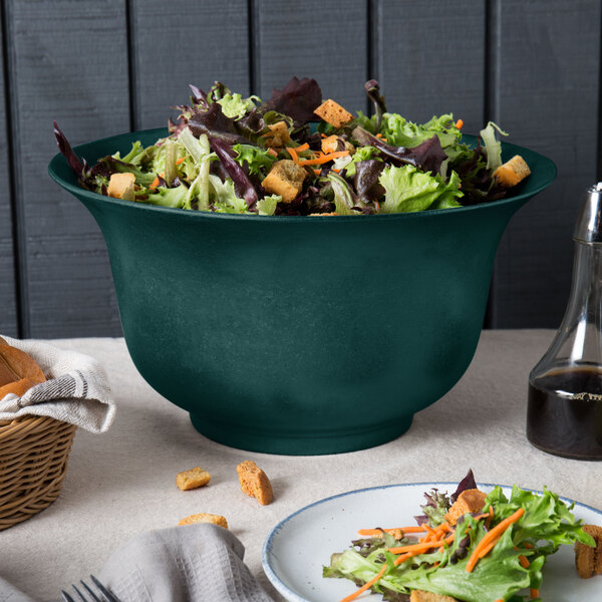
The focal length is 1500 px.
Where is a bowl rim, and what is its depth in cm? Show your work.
Position in the image: (285, 220)
Opposite edges: (48, 172), (550, 184)
Size in pixels = √((550 − 48)² + (184 − 172)²) = 502 px
Actual size ≈ 26.9 cm
Depth = focal length × actual size ÷ size in pixels = 1500 × 26.9 ÷ 502 = 80.4 cm
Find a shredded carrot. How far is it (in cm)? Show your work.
Position in the image: (492, 538)
Opposite edges: (467, 570), (521, 508)
Size in pixels = √((521 − 467)² + (570 − 508)²) = 82 px
Actual size ≈ 3.7 cm
Depth = focal length × actual size ÷ size in pixels = 1500 × 3.7 ÷ 82 = 67.7 cm
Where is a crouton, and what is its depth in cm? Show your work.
Position in the image: (205, 520)
Opposite edges: (180, 521), (227, 521)
Size in pixels = 227 − 180 = 47 px
Actual size ≈ 2.4 cm
Depth = focal length × actual size ÷ size in pixels = 1500 × 2.4 ÷ 47 = 76.6 cm
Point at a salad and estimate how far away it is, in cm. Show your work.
Position in the image: (303, 158)
Opposite edges: (66, 158), (524, 162)
Size in pixels = √((524 − 66)² + (162 − 158)²) = 458 px
Actual size ≈ 25.6 cm
Depth = focal length × actual size ÷ size in pixels = 1500 × 25.6 ÷ 458 = 83.8 cm
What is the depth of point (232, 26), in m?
1.141
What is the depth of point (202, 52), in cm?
114.6
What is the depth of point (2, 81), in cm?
114.6
